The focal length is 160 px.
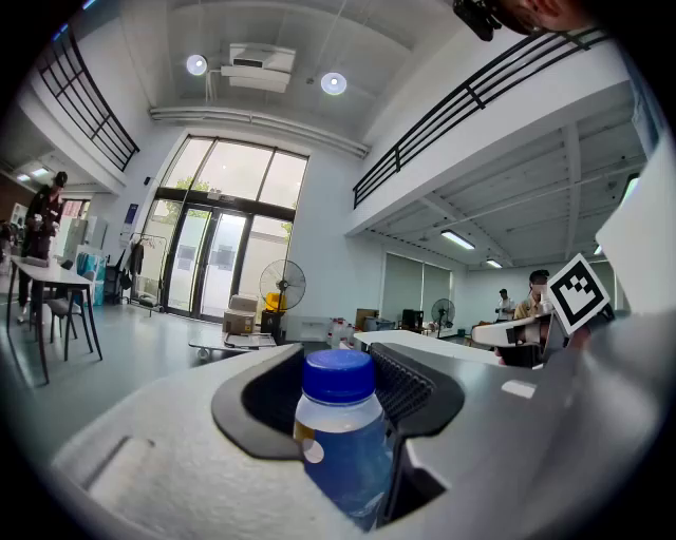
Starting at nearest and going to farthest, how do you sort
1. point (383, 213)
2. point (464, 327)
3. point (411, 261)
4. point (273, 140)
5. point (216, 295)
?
point (383, 213)
point (216, 295)
point (273, 140)
point (411, 261)
point (464, 327)

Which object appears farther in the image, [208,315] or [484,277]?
[484,277]

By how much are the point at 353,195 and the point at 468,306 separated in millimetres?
6274

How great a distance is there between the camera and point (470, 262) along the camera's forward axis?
17.001 ft

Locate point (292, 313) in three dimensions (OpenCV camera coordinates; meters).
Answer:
(-0.910, 0.932, 3.070)

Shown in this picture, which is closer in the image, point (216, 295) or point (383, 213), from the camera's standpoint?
point (383, 213)

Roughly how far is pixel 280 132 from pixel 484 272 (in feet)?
27.423

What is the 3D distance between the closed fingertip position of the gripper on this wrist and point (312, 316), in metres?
3.229

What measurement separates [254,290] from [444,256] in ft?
20.353

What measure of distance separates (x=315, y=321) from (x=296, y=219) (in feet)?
7.262

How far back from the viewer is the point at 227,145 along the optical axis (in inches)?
121.53

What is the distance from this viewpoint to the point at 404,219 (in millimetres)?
3112

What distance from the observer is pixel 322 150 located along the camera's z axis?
12.390 ft

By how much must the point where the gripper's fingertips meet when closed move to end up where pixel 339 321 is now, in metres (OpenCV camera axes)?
(0.032, 0.967, 2.825)

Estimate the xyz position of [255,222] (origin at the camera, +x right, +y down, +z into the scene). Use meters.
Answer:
(-1.861, -1.032, 3.308)

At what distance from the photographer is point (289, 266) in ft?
10.162

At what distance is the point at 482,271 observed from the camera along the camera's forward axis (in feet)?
16.862

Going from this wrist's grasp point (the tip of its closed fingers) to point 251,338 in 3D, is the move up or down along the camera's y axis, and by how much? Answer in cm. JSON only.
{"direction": "down", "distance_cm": 100.1}

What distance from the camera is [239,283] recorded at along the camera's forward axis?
9.984 ft

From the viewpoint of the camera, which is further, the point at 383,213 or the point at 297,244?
the point at 297,244

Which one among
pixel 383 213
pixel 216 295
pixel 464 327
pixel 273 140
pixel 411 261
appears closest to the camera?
pixel 383 213

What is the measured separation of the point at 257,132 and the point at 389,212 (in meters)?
3.867

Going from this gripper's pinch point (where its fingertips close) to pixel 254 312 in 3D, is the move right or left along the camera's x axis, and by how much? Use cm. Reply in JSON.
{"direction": "left", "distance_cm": 150.3}

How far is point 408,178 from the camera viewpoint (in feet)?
6.160

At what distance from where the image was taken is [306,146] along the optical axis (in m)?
3.553

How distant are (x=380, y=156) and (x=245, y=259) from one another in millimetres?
3791

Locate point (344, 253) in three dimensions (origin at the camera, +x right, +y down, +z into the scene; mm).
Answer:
(173, -325, 3704)
